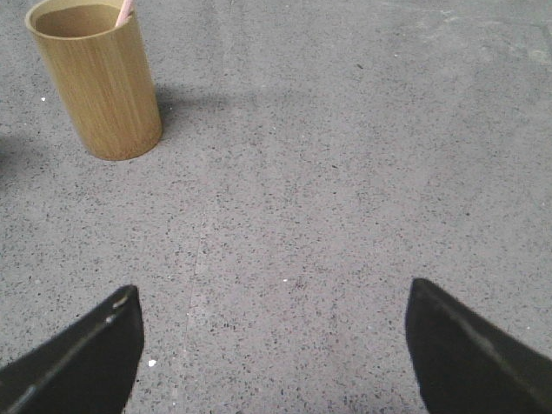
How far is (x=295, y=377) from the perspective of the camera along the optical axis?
11.58 inches

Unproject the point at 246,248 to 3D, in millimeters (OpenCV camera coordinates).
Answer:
(-25, 34, 357)

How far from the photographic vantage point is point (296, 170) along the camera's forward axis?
0.41 meters

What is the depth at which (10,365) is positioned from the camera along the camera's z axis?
75mm

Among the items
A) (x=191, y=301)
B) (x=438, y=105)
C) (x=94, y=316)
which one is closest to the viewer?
(x=94, y=316)

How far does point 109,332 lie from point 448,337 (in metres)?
0.07

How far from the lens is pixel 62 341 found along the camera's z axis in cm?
8.5

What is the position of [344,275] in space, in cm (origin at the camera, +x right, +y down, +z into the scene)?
(5.5, 5.4, 34.3)

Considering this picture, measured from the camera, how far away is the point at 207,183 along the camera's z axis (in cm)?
40.0

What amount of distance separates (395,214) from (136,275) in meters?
0.23

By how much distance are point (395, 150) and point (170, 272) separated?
24.9 centimetres

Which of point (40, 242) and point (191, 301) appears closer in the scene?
point (191, 301)

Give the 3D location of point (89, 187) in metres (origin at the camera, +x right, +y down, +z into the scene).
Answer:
(-0.171, -0.018, 0.393)

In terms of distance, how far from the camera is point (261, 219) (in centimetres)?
37.6

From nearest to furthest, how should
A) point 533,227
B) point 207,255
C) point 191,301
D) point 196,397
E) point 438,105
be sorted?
point 196,397 → point 191,301 → point 207,255 → point 533,227 → point 438,105

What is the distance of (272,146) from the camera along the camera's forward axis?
1.420ft

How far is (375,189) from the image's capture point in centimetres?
40.0

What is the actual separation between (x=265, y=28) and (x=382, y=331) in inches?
16.96

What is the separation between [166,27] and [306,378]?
481mm

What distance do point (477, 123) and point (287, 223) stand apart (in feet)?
0.81

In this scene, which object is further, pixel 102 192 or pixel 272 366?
pixel 102 192

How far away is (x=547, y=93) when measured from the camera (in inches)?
19.60

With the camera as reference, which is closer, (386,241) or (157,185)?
(386,241)
